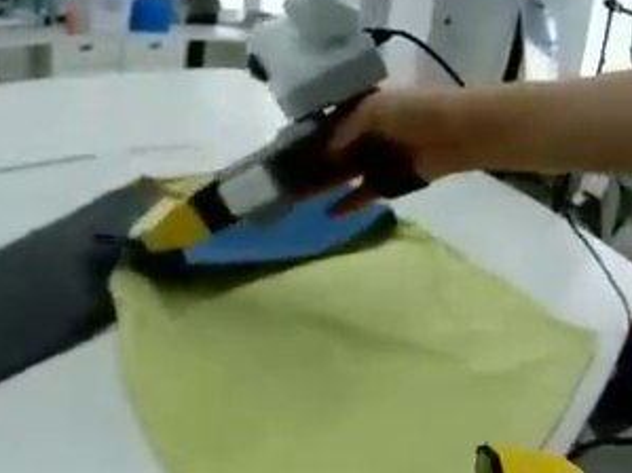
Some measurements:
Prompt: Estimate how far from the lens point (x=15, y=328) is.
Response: ~9.4 inches.

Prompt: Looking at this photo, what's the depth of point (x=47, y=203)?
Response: ~15.2 inches.

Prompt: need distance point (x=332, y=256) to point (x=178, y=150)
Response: ~11.6 inches.

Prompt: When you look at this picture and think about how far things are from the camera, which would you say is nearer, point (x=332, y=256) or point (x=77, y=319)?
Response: Point (x=77, y=319).

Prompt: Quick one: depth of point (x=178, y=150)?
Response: ~22.6 inches.

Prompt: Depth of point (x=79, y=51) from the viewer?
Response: ~79.4 inches.

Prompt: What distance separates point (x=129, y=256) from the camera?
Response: ~12.9 inches.

